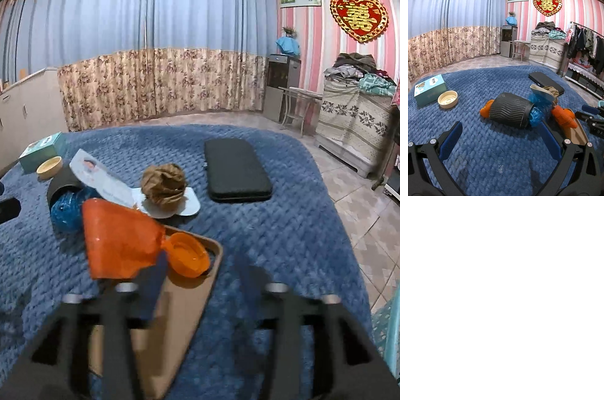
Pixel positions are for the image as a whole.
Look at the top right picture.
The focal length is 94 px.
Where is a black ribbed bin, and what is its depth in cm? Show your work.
Pixel: (509, 111)
Edge pixels: (491, 104), (529, 115)
Size in pixels = sqrt((529 - 491)^2 + (115 - 104)^2) = 40 px
Physical size: about 7.4 cm
Distance = focal length * physical size / size in pixels = 94 * 7.4 / 40 = 17.4 cm
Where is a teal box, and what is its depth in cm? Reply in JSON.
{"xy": [430, 88], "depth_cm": 21.0}
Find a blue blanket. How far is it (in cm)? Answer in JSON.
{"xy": [484, 150], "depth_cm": 14.4}
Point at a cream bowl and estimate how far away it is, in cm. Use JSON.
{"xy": [448, 99], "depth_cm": 23.5}
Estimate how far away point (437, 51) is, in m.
1.59
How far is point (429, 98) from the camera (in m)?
0.22
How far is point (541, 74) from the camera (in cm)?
37.7
